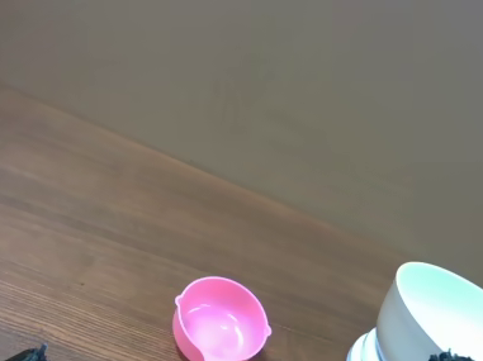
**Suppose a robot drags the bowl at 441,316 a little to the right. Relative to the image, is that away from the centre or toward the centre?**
Away from the centre.

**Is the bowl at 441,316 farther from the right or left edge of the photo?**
Left.

